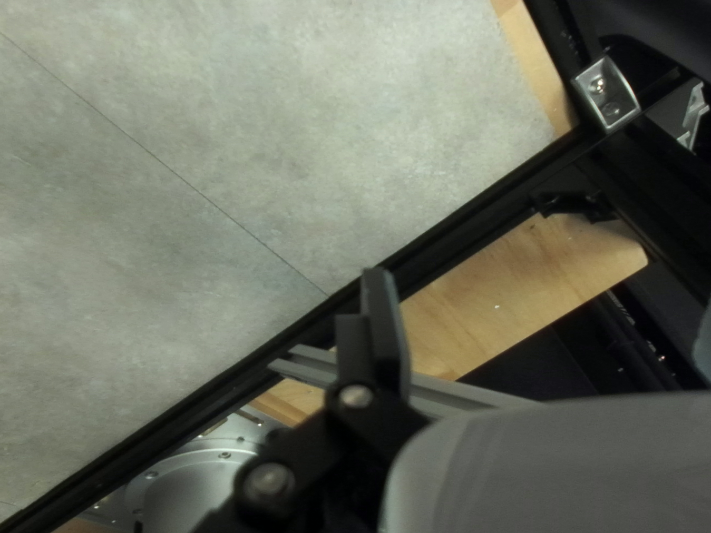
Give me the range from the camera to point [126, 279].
30.5 cm
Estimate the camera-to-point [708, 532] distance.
6.5 cm
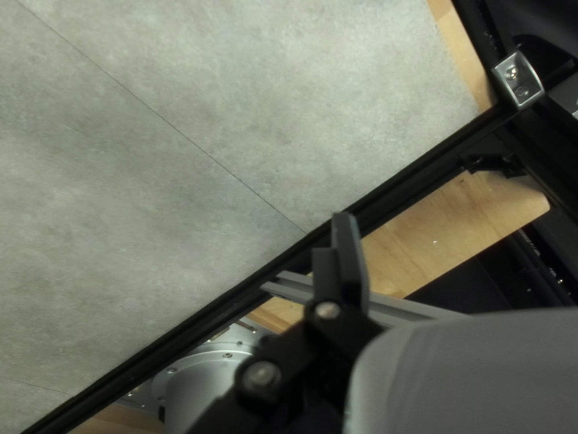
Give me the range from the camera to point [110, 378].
42.4 cm
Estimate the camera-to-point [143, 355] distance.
41.0 cm
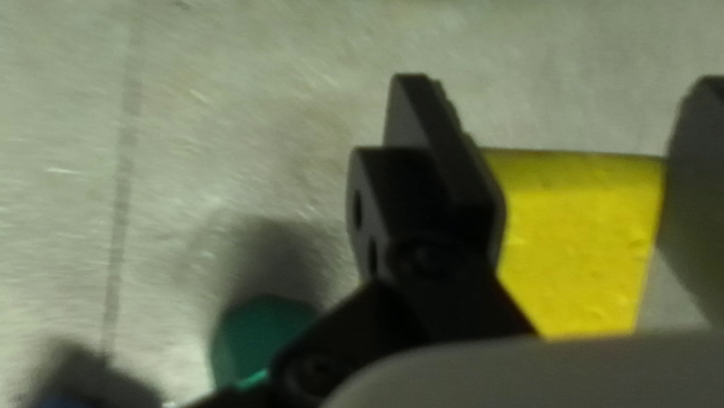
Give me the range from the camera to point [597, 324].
19.0 cm
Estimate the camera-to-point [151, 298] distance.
28.4 cm
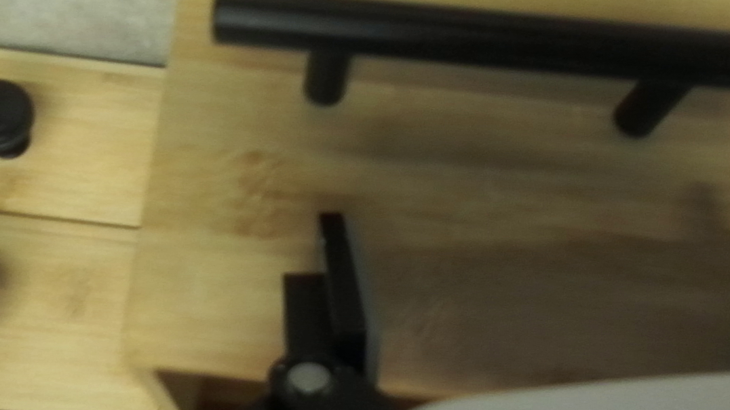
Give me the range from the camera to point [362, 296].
12.1 cm
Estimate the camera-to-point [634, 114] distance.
17.6 cm
